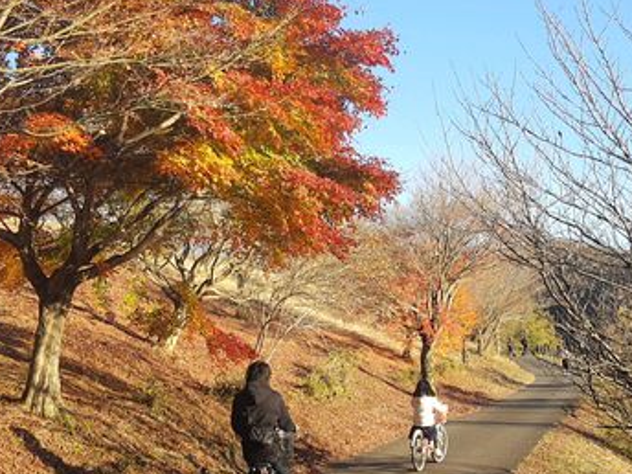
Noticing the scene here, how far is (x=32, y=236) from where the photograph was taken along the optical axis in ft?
38.4

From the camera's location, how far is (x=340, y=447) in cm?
1575

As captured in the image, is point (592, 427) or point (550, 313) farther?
point (592, 427)

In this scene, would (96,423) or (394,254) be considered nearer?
(96,423)

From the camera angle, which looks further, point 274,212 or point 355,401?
point 355,401

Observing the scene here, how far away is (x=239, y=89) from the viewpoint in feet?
29.7

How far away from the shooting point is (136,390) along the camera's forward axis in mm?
14479

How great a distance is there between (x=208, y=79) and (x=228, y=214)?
2982 mm

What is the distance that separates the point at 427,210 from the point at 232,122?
20.4m

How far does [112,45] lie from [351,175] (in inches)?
185

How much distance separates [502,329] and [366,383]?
36.3 meters

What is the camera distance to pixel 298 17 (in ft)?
34.7

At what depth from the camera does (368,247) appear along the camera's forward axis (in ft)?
84.2

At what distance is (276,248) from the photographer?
40.4 feet

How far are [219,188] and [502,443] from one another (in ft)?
36.0

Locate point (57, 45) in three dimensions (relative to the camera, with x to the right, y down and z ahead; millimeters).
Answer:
(-2170, -1617, 6827)

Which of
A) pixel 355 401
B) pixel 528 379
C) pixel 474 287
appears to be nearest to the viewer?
pixel 355 401

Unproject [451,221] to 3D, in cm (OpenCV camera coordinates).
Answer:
(487, -56, 2825)

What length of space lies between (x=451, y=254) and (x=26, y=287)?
14867 millimetres

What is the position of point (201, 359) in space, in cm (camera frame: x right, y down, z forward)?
(-303, 325, 2108)

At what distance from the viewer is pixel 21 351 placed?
15110mm

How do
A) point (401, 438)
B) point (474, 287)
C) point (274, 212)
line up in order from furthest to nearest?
point (474, 287) → point (401, 438) → point (274, 212)

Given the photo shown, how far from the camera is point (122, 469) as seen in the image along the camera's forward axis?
1009cm
